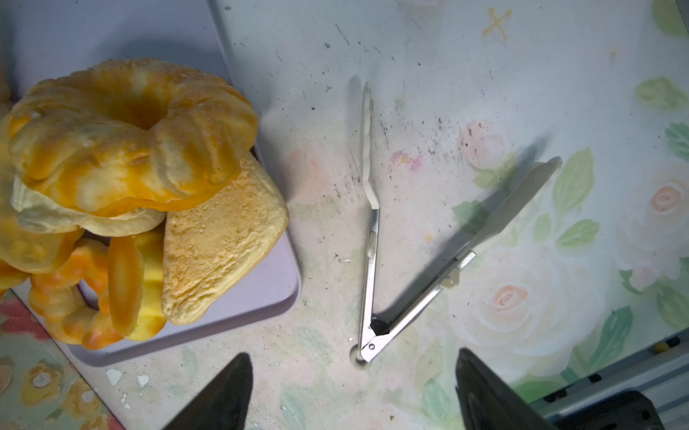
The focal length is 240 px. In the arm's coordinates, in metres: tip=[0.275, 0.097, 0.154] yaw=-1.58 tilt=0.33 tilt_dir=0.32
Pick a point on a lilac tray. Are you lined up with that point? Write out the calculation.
Lilac tray: at (63, 34)
Where the gripper would land: (364, 256)
Error right in the picture ≈ -0.267 m
Error up in the picture ≈ 0.189 m
Picture right, in the arm's axes = (cos(yaw), sin(yaw)) = (cos(-1.58), sin(-1.58)) = (-0.009, -1.000)
Picture up, in the arm's axes = (-sin(yaw), cos(yaw)) = (1.000, -0.009)
Move = error right × picture right + error up × picture up = -0.267 × (-0.009, -1.000) + 0.189 × (1.000, -0.009) = (0.191, 0.265) m
Goal = tip + move = (0.275, 0.097) + (0.191, 0.265) = (0.466, 0.362) m
Distance to move = √(0.191² + 0.265²) = 0.327 m
Lined up (within 0.02 m)? 0.327 ≥ 0.02, so no
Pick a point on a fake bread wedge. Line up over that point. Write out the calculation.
Fake bread wedge: at (221, 236)
Where the gripper would land: (364, 256)
Error right in the picture ≈ -0.106 m
Error up in the picture ≈ 0.028 m
Picture right, in the arm's axes = (cos(yaw), sin(yaw)) = (cos(-1.58), sin(-1.58)) = (-0.009, -1.000)
Picture up, in the arm's axes = (-sin(yaw), cos(yaw)) = (1.000, -0.009)
Move = error right × picture right + error up × picture up = -0.106 × (-0.009, -1.000) + 0.028 × (1.000, -0.009) = (0.029, 0.106) m
Goal = tip + move = (0.275, 0.097) + (0.029, 0.106) = (0.304, 0.203) m
Distance to move = √(0.029² + 0.106²) = 0.110 m
Lined up before moving (within 0.02 m)? 0.110 ≥ 0.02, so no
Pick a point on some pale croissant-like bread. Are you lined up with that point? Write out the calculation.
Pale croissant-like bread: at (130, 135)
Where the gripper would land: (364, 256)
Error right in the picture ≈ -0.126 m
Error up in the picture ≈ 0.091 m
Picture right, in the arm's axes = (cos(yaw), sin(yaw)) = (cos(-1.58), sin(-1.58)) = (-0.009, -1.000)
Picture up, in the arm's axes = (-sin(yaw), cos(yaw)) = (1.000, -0.009)
Move = error right × picture right + error up × picture up = -0.126 × (-0.009, -1.000) + 0.091 × (1.000, -0.009) = (0.092, 0.125) m
Goal = tip + move = (0.275, 0.097) + (0.092, 0.125) = (0.367, 0.222) m
Distance to move = √(0.092² + 0.125²) = 0.155 m
Lined up (within 0.02 m)? 0.155 ≥ 0.02, so no
